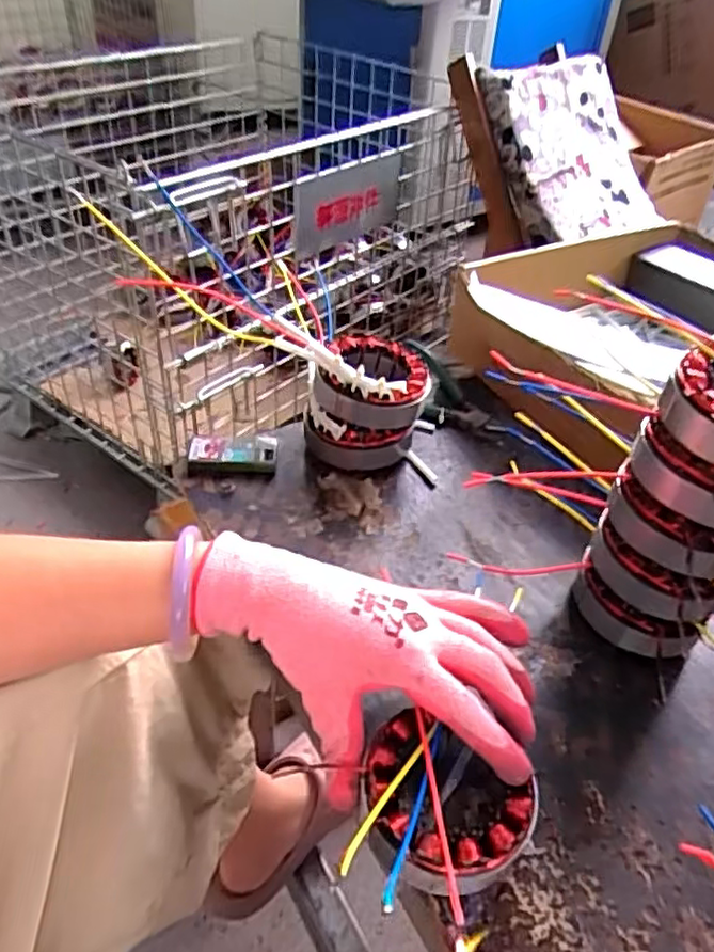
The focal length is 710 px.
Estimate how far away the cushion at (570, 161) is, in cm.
136.1
